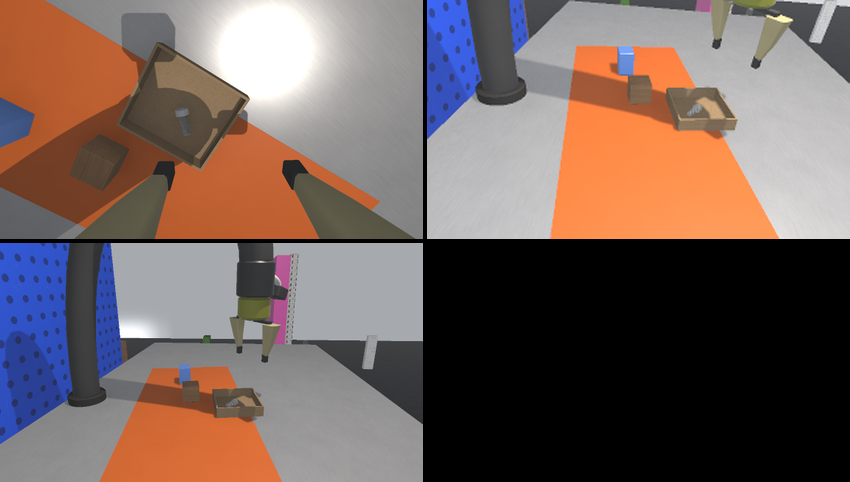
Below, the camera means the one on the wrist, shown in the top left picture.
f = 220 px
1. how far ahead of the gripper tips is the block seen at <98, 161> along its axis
0.097 metres.
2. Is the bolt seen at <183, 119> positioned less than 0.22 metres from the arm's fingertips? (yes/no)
Yes.
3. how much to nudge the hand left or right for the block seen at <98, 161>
Left by 0.137 metres.
